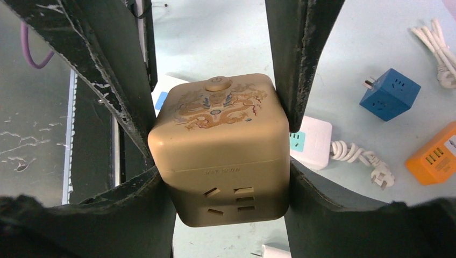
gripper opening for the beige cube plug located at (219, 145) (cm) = 5.3
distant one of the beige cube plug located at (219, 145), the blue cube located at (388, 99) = blue cube
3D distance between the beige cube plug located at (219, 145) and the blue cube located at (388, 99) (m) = 0.410
